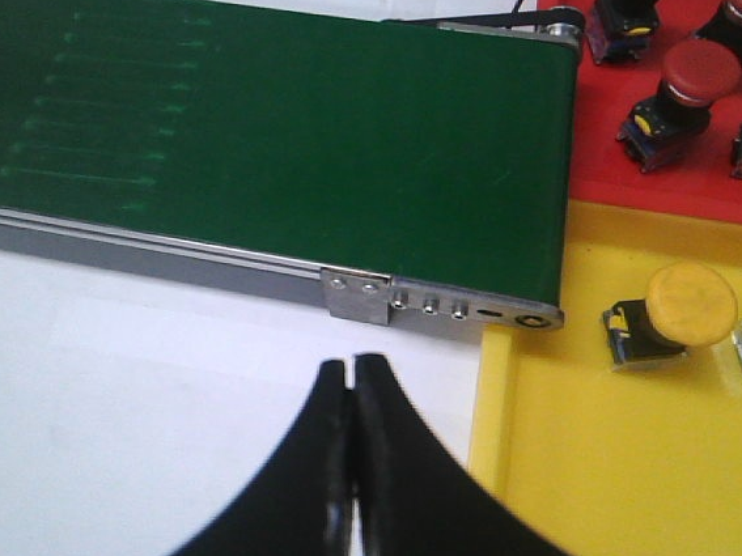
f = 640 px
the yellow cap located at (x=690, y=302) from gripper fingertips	22.1 centimeters
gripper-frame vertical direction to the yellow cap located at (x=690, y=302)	Down
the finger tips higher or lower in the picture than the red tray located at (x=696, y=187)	Lower
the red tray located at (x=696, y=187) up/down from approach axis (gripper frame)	Down 4.0 centimeters
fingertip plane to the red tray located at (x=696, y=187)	27.4 centimeters
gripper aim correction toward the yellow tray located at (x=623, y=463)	Right 13.4 centimeters, then down 15.3 centimeters
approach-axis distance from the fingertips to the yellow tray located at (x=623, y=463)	16.8 centimeters
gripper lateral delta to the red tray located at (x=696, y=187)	Right 20.2 centimeters
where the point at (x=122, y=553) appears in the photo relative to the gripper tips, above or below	Below
